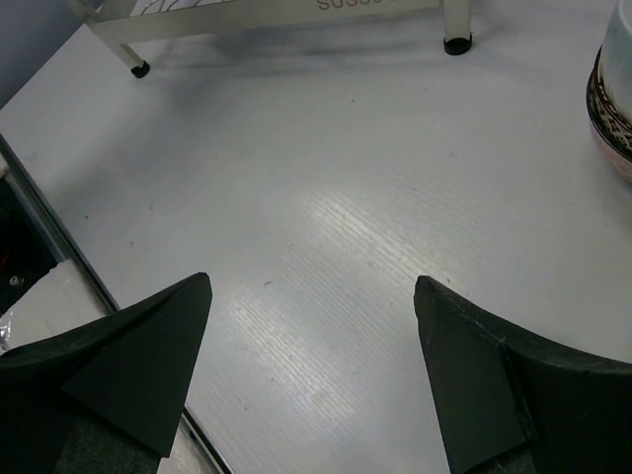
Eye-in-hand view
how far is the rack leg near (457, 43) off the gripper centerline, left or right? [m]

0.117 to the right

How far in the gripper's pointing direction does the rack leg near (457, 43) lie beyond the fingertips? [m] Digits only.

0.254

